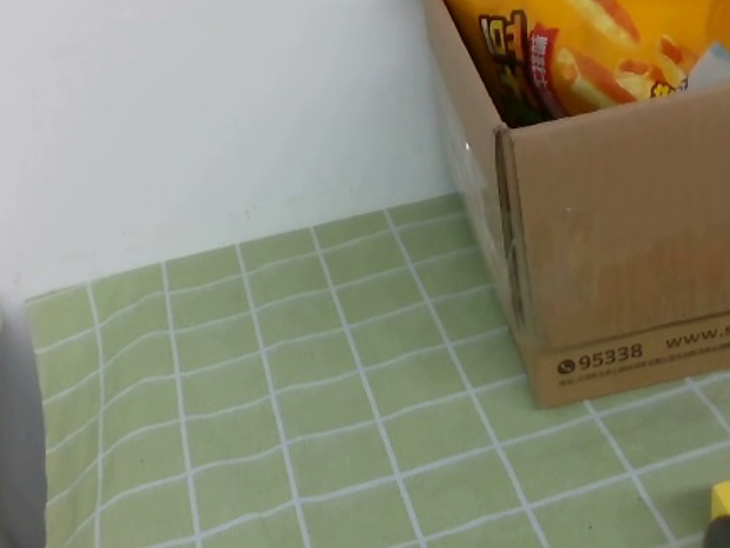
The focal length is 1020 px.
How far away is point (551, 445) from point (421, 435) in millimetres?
66

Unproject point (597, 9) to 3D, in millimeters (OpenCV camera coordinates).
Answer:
(110, -125, 492)

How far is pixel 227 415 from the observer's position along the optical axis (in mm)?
558

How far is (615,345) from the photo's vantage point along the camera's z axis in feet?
1.61

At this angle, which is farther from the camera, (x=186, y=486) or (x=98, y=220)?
(x=98, y=220)

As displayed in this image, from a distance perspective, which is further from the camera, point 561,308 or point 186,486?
point 186,486

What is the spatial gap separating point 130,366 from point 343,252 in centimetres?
15.8

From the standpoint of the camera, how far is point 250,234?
0.71 meters

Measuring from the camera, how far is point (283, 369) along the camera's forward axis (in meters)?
0.58

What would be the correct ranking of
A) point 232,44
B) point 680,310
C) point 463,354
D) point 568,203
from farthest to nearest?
point 232,44, point 463,354, point 680,310, point 568,203

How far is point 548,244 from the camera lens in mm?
443

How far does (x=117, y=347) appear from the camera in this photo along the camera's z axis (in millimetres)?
642

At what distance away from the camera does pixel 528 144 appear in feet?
1.34

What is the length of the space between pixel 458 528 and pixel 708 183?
0.19 m

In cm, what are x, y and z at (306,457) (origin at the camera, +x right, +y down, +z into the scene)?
(-3.0, 9.4, 51.8)

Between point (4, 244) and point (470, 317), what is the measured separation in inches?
12.42

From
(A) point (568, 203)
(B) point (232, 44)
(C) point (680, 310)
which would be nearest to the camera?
(A) point (568, 203)

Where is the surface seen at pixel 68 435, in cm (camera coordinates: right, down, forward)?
(-17.4, 9.5, 59.9)

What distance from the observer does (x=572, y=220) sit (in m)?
0.44

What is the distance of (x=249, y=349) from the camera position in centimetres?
60.8

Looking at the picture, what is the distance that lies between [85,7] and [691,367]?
392 mm

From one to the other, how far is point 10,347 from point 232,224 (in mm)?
176

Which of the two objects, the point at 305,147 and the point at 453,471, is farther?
the point at 305,147
